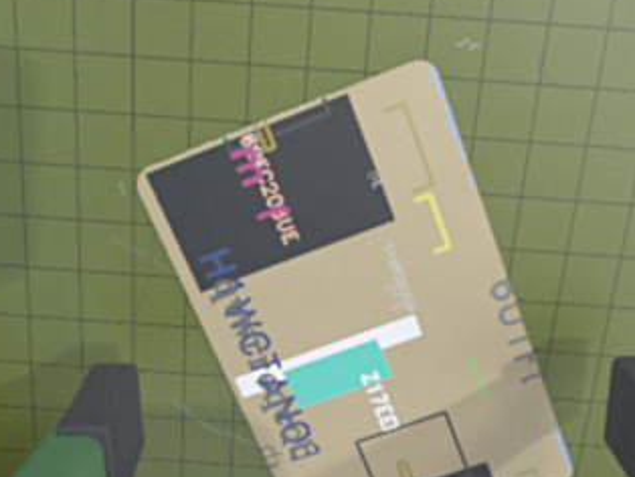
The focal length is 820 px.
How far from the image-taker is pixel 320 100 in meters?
0.14

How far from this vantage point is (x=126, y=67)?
0.13 meters

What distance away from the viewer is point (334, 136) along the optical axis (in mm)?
137

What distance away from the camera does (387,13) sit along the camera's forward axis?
0.13 m

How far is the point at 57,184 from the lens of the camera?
140 mm

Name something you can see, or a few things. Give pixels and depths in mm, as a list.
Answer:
- card [363,312]: 147 mm

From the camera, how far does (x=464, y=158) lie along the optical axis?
138 mm
